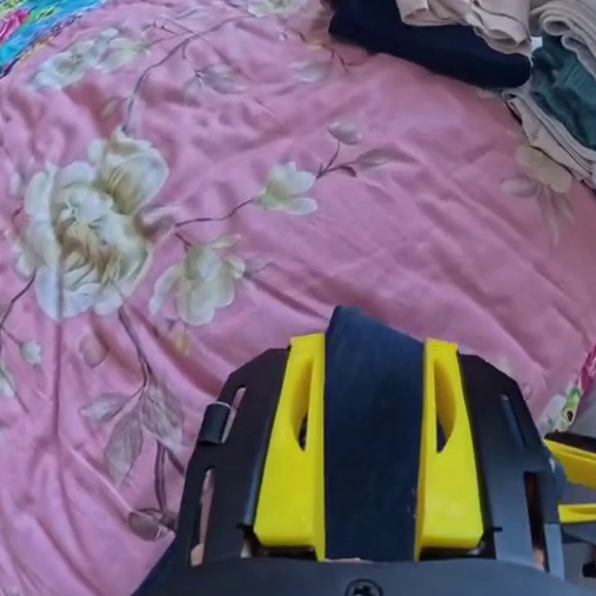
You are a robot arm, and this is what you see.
Q1. How far away from the viewer does the point at column 528, row 222 sit?
A) 87.2 cm B) 54.0 cm C) 33.4 cm
A1. C

Q2. At what distance from the camera does the point at column 564, row 282 appear?
A) 16.3 cm B) 31.3 cm
A2. B

Q3. Estimate the distance that separates the point at column 328, row 198 and the point at column 305, row 312.
A) 7.3 cm B) 4.4 cm C) 19.5 cm D) 11.9 cm
A3. D

Q4. Could you check which is nearer to the camera, the point at column 95, row 181 or the point at column 305, row 312?
A) the point at column 305, row 312 B) the point at column 95, row 181
A4. A

